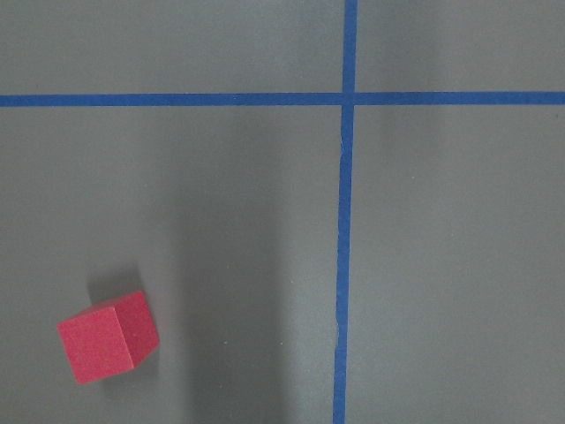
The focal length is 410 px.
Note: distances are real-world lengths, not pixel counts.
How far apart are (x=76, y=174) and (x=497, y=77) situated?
0.361 meters

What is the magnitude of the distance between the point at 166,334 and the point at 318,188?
185 millimetres

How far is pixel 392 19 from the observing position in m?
0.326

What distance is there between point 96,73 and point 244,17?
0.135m

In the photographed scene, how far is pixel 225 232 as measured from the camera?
35.0 centimetres

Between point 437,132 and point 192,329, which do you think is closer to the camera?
point 437,132

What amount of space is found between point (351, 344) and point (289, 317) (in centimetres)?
5.8

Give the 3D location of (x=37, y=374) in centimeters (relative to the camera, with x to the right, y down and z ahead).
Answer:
(-22.6, 15.0, 37.3)

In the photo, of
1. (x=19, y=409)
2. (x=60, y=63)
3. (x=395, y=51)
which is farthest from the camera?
(x=19, y=409)

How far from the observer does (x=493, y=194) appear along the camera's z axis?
0.330 metres

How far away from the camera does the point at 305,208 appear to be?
0.343 metres

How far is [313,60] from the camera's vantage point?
334 mm

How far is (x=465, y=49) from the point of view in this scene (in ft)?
1.061

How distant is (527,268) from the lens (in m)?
0.332

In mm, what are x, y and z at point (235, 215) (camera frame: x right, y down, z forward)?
(-41, 4, 348)

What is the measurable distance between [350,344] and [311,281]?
64 millimetres

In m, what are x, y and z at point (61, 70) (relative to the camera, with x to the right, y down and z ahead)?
(-0.191, -0.121, 0.351)

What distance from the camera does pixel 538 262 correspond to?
0.331m

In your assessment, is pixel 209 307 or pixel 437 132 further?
pixel 209 307

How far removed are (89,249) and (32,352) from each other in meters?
0.112

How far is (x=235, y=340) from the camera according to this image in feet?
1.168

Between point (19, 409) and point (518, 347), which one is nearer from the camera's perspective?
point (518, 347)

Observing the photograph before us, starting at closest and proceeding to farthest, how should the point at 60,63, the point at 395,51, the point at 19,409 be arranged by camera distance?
the point at 395,51
the point at 60,63
the point at 19,409
